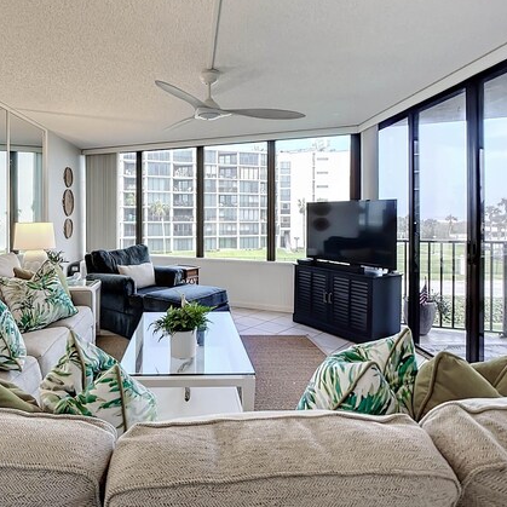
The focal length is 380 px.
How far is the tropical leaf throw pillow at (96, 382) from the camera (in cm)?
93.3
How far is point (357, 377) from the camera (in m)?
0.98
